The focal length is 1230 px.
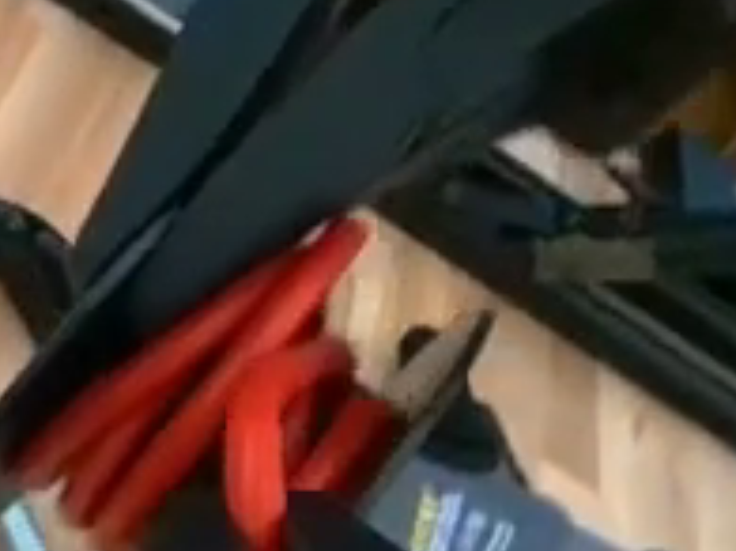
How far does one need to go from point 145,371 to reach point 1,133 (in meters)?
0.341

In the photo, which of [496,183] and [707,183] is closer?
[496,183]

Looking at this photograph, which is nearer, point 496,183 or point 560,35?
point 560,35

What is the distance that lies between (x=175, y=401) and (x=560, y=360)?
464mm

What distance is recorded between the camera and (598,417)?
569 mm

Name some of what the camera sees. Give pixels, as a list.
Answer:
- red cord [198,394]

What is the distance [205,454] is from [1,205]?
0.293 metres

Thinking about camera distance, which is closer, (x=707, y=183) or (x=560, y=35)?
(x=560, y=35)

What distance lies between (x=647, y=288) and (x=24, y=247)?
1.089 feet

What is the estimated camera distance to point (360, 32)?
125 millimetres

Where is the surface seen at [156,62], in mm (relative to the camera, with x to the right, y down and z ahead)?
(-91, -90, 516)

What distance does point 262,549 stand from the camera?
0.090m

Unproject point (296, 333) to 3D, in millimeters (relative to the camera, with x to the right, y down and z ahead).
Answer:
(-8, 6, 130)

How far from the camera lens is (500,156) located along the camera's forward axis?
0.610m

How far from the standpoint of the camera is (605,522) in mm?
529

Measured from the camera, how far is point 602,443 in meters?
0.560

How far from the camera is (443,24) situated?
12.7cm

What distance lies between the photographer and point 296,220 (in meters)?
0.124
